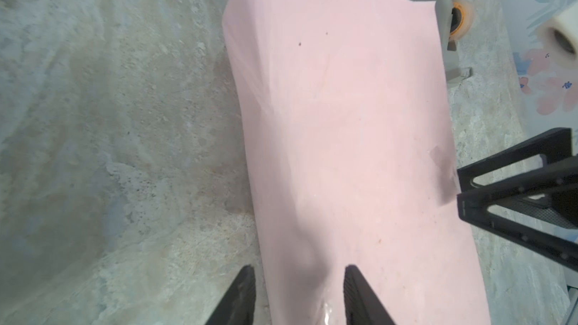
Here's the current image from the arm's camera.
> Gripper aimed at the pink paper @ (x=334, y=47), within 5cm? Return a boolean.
false
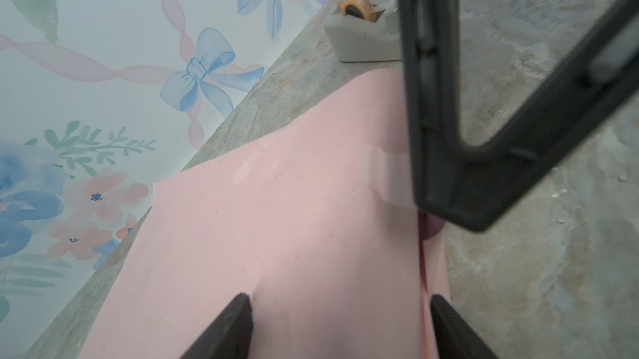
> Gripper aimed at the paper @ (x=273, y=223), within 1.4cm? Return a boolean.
false
